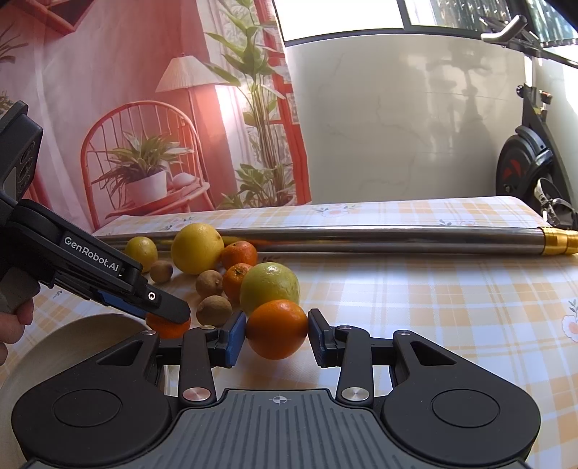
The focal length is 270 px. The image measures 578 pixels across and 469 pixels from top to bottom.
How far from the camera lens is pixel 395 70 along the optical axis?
3.143 ft

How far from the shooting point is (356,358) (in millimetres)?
75

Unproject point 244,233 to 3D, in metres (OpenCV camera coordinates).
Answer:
(-0.038, -0.021, 0.304)

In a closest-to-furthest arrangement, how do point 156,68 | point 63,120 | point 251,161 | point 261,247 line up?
point 261,247 → point 63,120 → point 156,68 → point 251,161

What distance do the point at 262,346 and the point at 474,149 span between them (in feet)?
4.68

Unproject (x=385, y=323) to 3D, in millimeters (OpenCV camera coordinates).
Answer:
(79, 52, 182)

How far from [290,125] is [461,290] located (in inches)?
42.25

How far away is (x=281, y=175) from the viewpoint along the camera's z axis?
3.662 feet

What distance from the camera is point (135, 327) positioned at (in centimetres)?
19.2

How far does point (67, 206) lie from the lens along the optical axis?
615mm

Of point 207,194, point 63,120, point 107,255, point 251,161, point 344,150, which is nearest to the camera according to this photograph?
point 107,255

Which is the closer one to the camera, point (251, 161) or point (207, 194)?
point (207, 194)

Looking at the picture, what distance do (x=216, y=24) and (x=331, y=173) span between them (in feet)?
2.93

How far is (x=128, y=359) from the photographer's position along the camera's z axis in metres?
0.07

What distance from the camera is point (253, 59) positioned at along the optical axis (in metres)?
0.87

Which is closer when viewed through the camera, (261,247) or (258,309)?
(258,309)

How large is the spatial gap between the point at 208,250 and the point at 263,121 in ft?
2.92

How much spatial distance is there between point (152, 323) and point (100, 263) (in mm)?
77

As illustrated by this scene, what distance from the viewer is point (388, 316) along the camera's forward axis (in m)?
0.19

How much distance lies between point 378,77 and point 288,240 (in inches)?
46.27

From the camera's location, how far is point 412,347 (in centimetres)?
8.0

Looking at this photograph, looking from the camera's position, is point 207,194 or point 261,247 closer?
point 261,247

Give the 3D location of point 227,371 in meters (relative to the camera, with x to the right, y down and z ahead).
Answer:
(-0.035, 0.083, 0.174)
